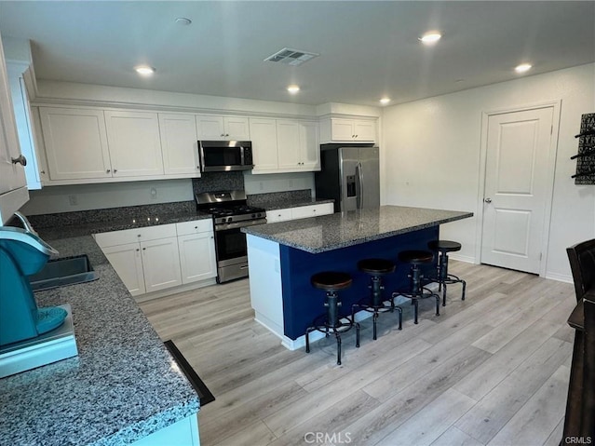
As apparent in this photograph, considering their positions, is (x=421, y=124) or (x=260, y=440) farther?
(x=421, y=124)

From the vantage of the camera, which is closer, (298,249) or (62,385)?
(62,385)

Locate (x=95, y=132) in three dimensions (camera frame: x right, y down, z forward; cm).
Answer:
(-216, -96, 345)

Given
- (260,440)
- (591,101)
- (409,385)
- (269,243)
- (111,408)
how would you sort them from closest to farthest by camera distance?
(111,408), (260,440), (409,385), (269,243), (591,101)

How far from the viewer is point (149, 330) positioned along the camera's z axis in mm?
1184

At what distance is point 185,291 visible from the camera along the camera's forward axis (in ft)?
13.0

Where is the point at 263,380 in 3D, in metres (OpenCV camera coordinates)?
(-0.23, 1.10, 2.26)

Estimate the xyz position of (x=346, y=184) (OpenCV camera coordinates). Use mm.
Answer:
(760, -590, 4989)

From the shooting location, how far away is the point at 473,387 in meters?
2.10

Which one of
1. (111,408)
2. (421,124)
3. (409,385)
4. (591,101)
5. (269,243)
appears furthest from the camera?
(421,124)

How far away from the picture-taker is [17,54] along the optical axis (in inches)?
83.5

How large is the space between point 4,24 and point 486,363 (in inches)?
150

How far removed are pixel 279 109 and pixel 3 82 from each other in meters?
3.78

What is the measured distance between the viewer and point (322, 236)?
2393 millimetres

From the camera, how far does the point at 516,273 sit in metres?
4.13

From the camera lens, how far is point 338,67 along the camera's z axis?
310 centimetres

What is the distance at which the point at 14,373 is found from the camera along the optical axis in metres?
0.92

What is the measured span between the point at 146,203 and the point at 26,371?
3.44m

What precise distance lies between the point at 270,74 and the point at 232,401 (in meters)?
2.89

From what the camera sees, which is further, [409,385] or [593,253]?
[409,385]

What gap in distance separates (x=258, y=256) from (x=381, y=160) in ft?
11.9

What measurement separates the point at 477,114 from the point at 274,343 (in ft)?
12.8

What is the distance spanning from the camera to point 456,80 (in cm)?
381
